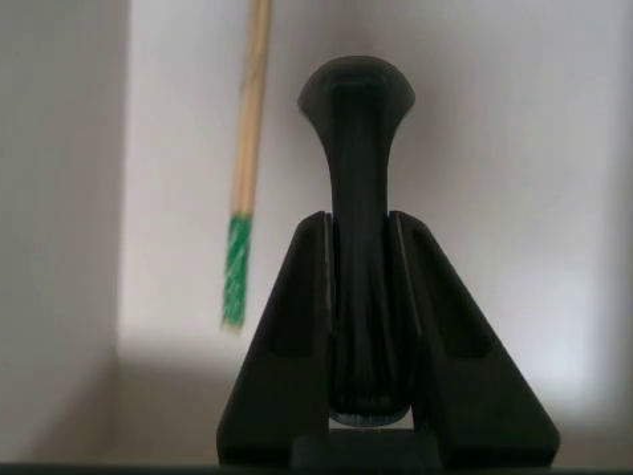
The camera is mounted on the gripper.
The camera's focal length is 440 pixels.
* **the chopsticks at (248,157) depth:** 28.0 cm
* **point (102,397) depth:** 30.0 cm
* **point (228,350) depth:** 29.4 cm
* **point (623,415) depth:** 22.9 cm
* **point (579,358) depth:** 23.7 cm
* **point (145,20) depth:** 28.7 cm
